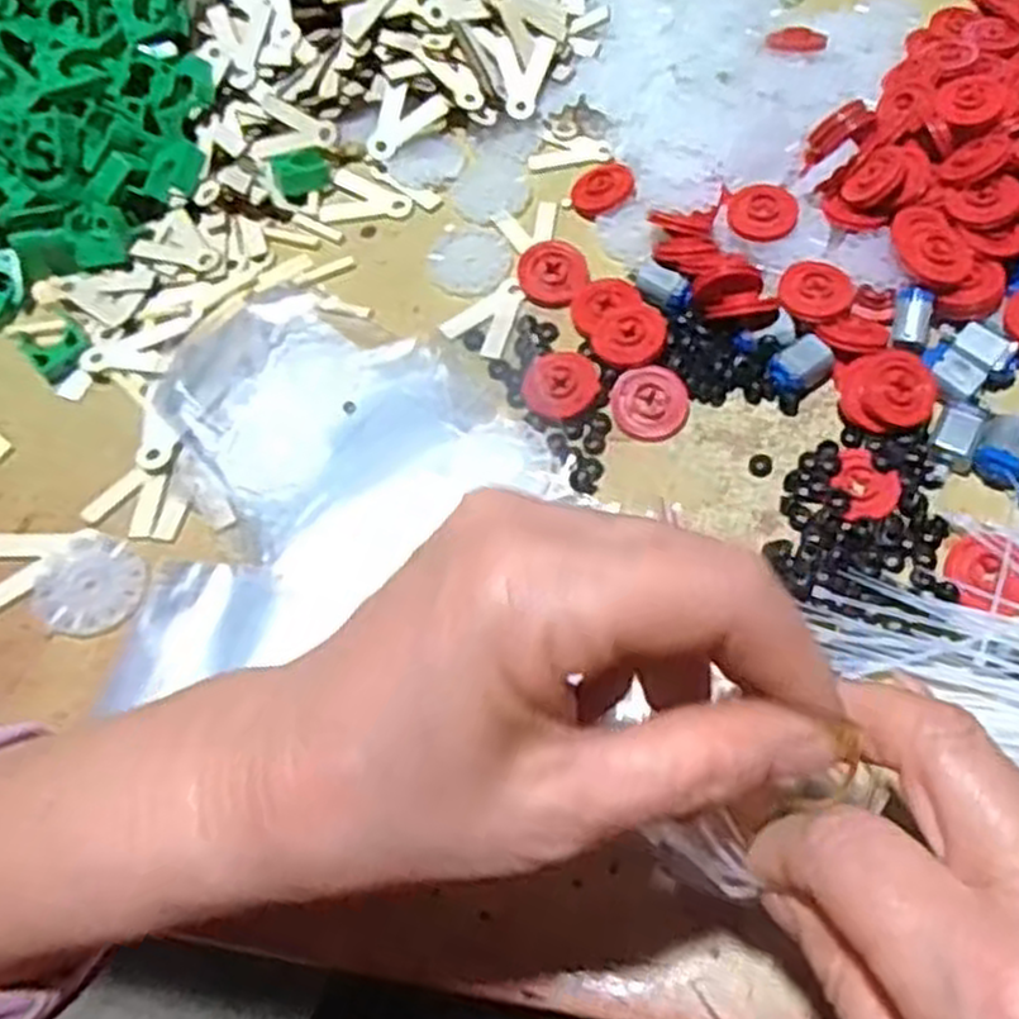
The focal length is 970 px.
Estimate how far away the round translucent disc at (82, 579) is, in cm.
38.1
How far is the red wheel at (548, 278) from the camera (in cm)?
45.7
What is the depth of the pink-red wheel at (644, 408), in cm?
41.8
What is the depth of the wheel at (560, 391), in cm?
41.9
